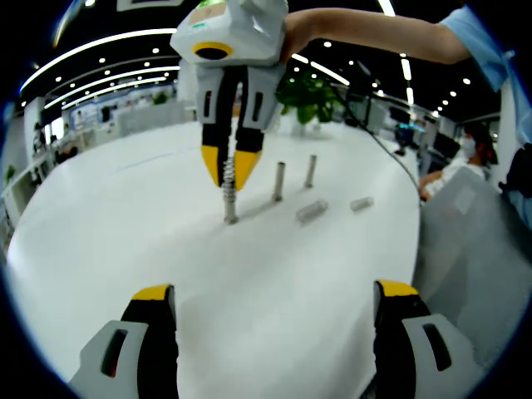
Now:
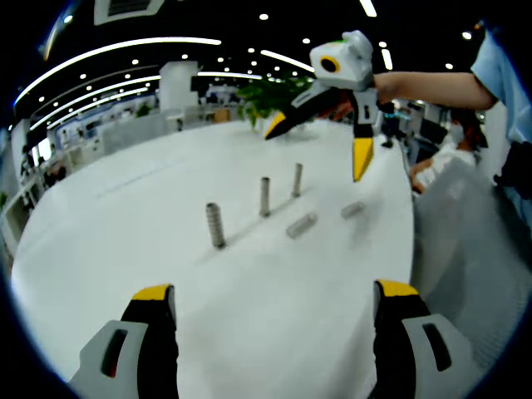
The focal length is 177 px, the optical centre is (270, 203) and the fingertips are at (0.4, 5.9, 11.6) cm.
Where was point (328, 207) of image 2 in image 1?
[339, 199]
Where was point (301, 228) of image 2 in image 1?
[311, 215]
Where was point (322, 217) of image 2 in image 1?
[332, 207]
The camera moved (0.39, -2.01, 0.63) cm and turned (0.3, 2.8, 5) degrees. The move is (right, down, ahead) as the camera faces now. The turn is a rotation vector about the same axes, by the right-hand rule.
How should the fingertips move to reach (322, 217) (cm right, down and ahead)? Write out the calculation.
Match in image 1: (332, 207)
Lens distortion: small
With the camera's turn undone = (332, 207) rotated by (-0.3, -2.8, -5) degrees = (323, 203)
Disparity in y = 203 - 217 = -14 px
Pixels from centre = 203 - 203 = 0 px
Depth = (focal length × move down - pixels from centre × move ahead) / disparity = (177 × (-2.01) - 0 × 0.63) / (-14) = (-355.77 - 0) / (-14) = -355.77 / (-14) = 25.4 cm
Right of the camera ≈ 7.7 cm
Down from the camera ≈ 2.0 cm
Offset = (right, down, depth) - fingertips = (7.7, 2.0, 25.4) - (0.4, 5.9, 11.6) = (7.3, -3.9, 13.8) cm
Between the fingers? no
